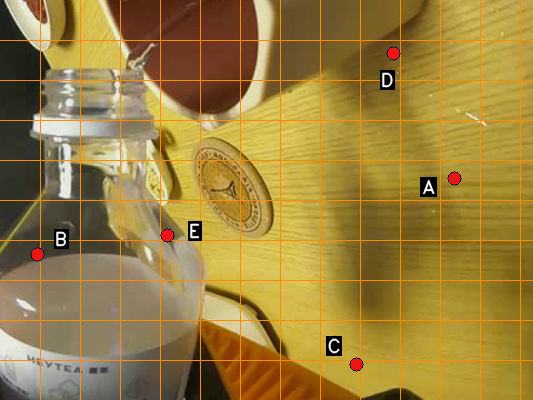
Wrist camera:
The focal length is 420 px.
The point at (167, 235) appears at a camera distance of 109 millimetres.
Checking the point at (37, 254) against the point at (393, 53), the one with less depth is the point at (37, 254).
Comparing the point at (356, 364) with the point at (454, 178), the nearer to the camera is the point at (454, 178).
